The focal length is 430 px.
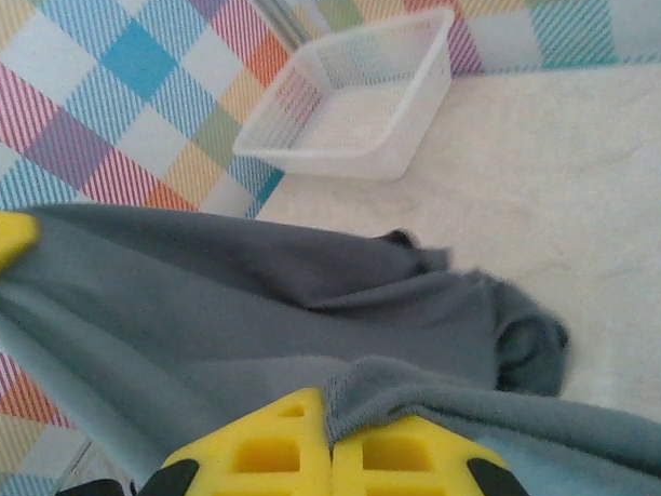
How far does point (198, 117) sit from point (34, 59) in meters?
0.240

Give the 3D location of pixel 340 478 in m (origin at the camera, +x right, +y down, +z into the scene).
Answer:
(0.001, 0.032, 0.059)

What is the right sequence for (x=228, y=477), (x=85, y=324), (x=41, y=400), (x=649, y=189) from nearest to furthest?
(x=228, y=477) → (x=85, y=324) → (x=649, y=189) → (x=41, y=400)

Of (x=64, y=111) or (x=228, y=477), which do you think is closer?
(x=228, y=477)

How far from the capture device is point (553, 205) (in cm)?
45.6

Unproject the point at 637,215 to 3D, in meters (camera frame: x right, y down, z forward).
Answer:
(0.291, -0.031, 0.402)

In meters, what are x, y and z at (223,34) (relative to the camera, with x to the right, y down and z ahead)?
(-0.185, -0.369, 0.729)

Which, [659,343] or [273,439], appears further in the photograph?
[659,343]

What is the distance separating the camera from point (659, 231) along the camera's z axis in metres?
0.385

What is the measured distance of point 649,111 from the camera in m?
0.450

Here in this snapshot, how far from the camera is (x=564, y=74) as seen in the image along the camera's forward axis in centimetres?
54.2

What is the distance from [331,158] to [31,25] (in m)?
0.433

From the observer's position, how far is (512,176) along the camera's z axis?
505 millimetres

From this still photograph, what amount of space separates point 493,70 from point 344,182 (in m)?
0.277

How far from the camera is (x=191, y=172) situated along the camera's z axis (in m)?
0.744

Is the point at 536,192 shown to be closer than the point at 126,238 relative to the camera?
No

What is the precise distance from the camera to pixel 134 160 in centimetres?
67.6

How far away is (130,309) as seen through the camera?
0.225 meters

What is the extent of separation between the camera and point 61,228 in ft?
0.784

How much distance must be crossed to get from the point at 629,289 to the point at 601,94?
0.821ft

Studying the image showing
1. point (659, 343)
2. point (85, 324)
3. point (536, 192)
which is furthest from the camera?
point (536, 192)

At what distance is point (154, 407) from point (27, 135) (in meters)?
0.572

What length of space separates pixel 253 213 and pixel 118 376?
0.675 meters
